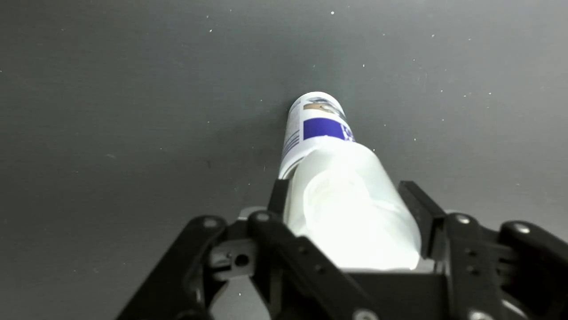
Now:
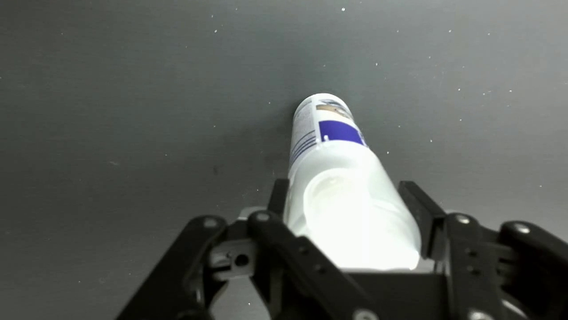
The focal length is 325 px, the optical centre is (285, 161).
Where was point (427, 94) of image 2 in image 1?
[412, 95]
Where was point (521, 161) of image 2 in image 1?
[501, 159]
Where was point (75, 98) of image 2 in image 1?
[73, 93]
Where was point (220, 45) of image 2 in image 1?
[215, 44]
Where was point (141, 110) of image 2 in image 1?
[138, 106]
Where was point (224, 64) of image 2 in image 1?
[219, 62]
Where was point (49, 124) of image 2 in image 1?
[47, 118]
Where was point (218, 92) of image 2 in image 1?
[212, 89]
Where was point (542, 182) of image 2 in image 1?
[520, 180]
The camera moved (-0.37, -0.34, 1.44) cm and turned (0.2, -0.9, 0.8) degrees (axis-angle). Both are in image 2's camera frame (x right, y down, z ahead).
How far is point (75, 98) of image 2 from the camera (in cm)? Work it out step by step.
In image 1: (73, 93)
Lens distortion: small
Without the rotation = (73, 93) rotated by (-0.2, 0.9, -0.8) degrees = (79, 98)
Disparity in x = 79 - 75 = 4 px, too small to triangulate
Depth by eye ≈ 34.8 cm
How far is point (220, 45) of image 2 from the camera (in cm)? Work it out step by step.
In image 1: (215, 44)
Lens distortion: small
Without the rotation = (215, 44) rotated by (-0.2, 0.9, -0.8) degrees = (219, 47)
Disparity in y = 47 - 45 = 2 px, too small to triangulate
Depth by eye ≈ 31.8 cm
